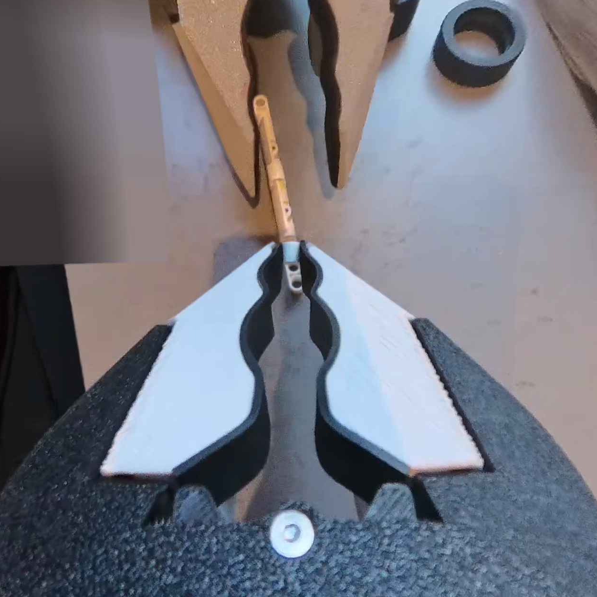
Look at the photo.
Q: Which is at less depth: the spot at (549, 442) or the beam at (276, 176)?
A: the spot at (549, 442)
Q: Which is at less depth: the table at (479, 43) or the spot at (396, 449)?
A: the spot at (396, 449)
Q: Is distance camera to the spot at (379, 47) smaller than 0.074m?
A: no
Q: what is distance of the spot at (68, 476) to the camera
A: 6.3cm
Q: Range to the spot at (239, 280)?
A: 11.2cm
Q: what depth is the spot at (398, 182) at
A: 19.3cm
